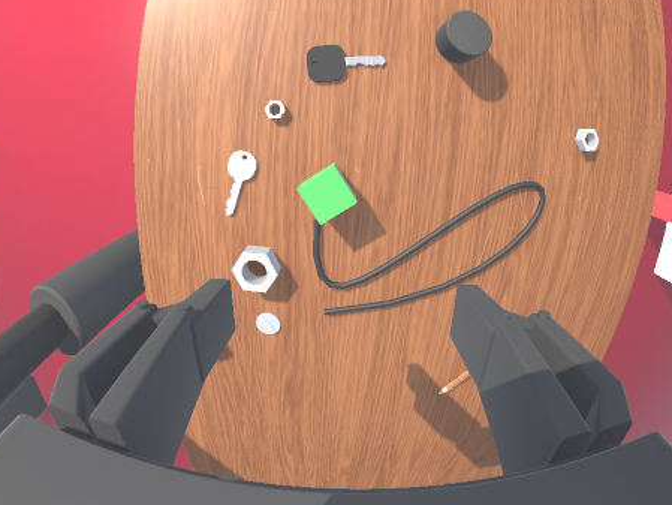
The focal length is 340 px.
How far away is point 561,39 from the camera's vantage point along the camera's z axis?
20.0 cm

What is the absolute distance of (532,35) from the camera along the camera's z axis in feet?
0.661

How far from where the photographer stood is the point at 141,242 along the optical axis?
0.265 m

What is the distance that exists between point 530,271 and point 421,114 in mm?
170

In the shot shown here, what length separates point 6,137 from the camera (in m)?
1.064

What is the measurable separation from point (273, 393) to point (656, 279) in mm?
2106

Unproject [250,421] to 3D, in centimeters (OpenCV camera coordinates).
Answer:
(-9.4, 18.8, 33.2)

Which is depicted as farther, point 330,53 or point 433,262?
point 433,262

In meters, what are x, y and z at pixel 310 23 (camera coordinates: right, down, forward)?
(-0.019, -0.168, 0.207)

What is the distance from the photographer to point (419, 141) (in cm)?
23.6

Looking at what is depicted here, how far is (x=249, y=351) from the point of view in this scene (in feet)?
0.981

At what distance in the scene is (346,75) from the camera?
0.724 ft

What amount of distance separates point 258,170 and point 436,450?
1.207 feet

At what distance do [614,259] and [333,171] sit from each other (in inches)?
11.89

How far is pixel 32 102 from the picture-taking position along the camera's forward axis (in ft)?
3.340
